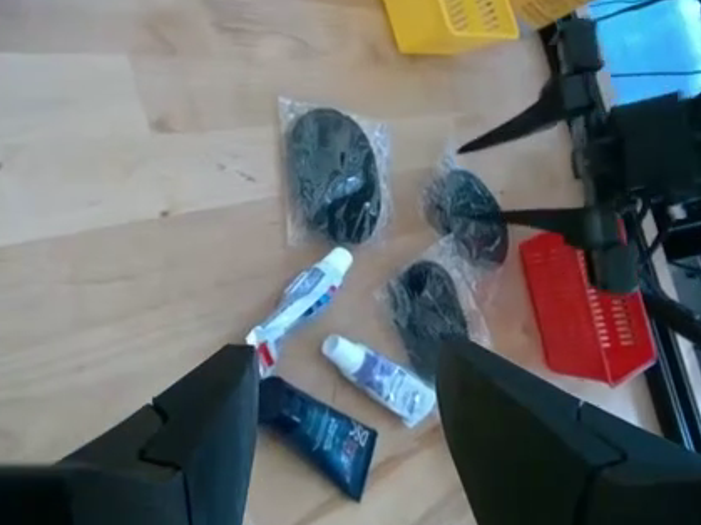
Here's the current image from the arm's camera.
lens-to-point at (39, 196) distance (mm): 244
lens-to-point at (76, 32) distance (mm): 271
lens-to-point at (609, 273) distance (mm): 371
